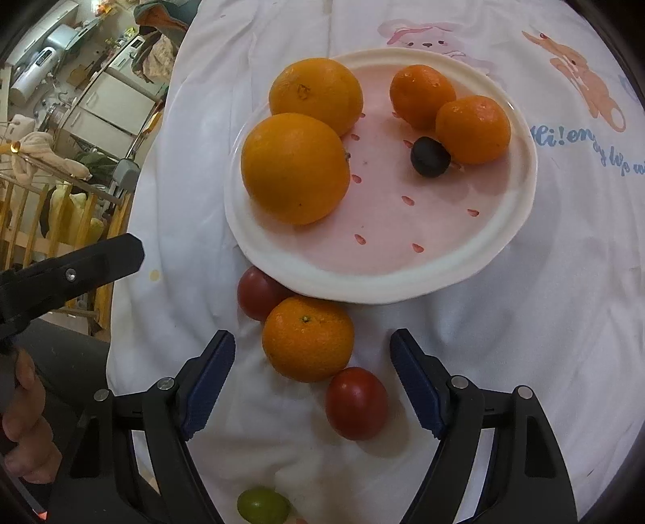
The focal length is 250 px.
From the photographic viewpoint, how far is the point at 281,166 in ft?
0.347

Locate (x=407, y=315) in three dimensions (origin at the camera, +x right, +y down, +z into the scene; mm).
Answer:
(47, 24, 116)

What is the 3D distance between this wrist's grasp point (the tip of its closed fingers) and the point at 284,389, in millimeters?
38

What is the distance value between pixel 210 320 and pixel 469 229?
0.164 metres

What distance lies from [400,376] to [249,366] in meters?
0.090

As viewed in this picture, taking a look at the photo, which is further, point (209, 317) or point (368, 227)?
point (209, 317)

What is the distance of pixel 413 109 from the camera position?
0.118m

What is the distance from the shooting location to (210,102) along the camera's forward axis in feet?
0.687

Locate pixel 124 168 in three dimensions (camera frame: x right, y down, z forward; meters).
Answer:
(-1.370, -0.723, 1.311)

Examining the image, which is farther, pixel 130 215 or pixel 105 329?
pixel 105 329

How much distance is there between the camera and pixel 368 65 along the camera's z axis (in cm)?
14.7

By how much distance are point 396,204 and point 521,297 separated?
0.086 m

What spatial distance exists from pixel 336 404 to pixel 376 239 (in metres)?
0.086

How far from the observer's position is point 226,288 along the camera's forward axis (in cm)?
15.6

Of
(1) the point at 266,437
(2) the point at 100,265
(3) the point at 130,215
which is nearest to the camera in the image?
(2) the point at 100,265

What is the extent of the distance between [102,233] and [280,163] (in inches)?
76.12

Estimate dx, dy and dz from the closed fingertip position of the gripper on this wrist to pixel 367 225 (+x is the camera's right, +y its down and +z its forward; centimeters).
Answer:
(3.0, -6.0, 0.8)

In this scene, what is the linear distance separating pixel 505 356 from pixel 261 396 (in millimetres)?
137

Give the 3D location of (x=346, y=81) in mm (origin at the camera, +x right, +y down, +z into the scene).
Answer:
(21, -115, 121)

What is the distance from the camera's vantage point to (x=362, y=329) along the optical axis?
0.407ft

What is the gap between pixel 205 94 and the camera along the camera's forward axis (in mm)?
215

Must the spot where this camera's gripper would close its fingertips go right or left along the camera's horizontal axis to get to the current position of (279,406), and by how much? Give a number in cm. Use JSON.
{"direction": "left", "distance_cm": 2.1}

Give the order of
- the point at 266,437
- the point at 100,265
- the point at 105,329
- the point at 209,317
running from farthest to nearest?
the point at 105,329 → the point at 209,317 → the point at 266,437 → the point at 100,265

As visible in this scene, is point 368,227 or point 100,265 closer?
point 100,265

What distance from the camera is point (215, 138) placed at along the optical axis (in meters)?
0.193

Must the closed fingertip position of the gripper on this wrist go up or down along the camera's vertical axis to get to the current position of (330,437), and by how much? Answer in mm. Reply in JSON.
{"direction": "down", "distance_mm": 57}

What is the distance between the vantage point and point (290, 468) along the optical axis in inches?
4.51
